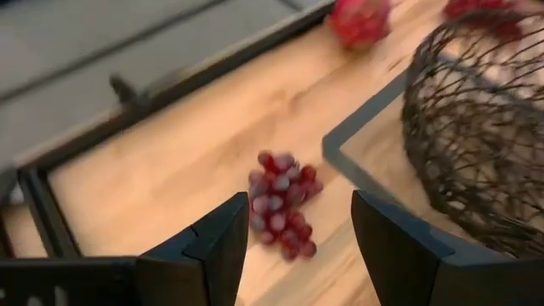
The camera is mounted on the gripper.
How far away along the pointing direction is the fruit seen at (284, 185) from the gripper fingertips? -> Roughly 176 millimetres.
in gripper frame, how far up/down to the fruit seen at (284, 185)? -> Down 78 millimetres.
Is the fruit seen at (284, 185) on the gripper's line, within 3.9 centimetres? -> Nope.
